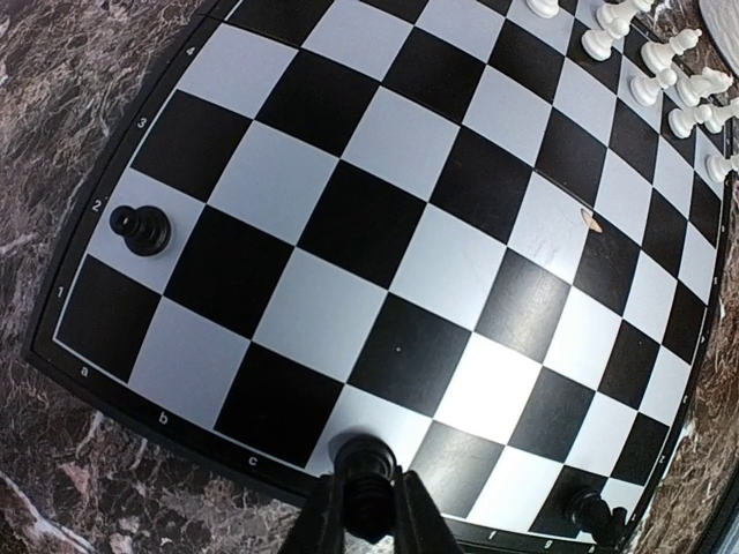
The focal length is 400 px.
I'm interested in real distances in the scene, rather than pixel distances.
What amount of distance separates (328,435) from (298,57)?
12.7cm

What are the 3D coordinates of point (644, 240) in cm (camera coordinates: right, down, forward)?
(12.4, -1.6, 14.1)

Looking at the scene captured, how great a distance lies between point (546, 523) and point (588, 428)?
4.3 centimetres

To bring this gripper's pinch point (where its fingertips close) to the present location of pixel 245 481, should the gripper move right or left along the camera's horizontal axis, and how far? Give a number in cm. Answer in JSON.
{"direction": "left", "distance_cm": 3.9}

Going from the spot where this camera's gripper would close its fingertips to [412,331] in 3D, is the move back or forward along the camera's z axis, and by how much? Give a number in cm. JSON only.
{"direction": "forward", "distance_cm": 3.1}

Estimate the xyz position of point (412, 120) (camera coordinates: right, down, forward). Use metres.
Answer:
(0.018, -0.054, 0.127)

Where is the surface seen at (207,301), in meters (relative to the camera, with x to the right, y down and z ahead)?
(-0.046, 0.007, 0.114)

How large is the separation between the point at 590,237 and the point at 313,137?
0.358 feet

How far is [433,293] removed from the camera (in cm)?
12.5

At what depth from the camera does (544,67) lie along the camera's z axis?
0.137 meters

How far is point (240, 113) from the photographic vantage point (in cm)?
11.9

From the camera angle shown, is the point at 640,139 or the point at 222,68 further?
the point at 640,139

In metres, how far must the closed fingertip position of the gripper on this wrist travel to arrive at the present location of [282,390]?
0.041

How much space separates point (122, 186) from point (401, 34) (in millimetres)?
112

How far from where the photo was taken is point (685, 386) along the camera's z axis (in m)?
0.144

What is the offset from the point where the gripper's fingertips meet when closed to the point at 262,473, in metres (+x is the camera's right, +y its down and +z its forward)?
(-0.034, 0.008, 0.021)

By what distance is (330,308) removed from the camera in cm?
12.0

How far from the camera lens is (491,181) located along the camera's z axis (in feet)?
0.426

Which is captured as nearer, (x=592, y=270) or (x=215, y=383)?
(x=215, y=383)

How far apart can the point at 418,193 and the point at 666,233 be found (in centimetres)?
12.4

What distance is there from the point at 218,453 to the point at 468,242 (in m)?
0.106

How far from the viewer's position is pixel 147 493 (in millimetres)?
122

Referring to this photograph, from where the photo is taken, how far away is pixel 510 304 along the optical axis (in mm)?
129

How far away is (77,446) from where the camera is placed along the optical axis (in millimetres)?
119
